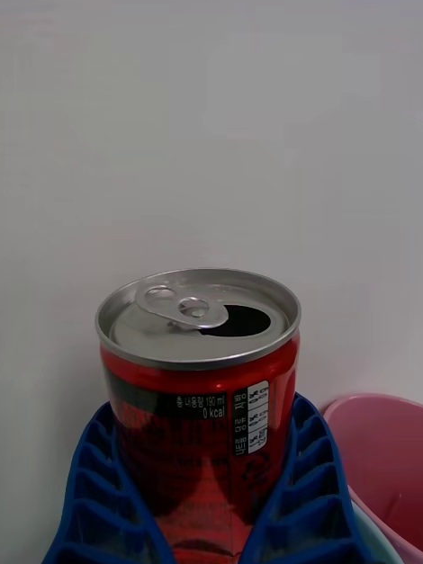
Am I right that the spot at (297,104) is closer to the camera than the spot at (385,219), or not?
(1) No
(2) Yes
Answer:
(2)
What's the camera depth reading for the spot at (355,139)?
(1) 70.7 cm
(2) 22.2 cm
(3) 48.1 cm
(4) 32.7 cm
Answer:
(2)
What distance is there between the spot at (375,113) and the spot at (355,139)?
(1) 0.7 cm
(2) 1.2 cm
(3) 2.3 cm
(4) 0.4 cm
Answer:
(3)
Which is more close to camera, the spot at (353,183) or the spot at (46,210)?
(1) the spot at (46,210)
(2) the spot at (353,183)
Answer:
(1)
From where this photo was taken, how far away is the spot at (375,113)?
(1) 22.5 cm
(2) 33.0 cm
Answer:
(1)
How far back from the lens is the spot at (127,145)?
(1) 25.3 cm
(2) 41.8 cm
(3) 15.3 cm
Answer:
(3)
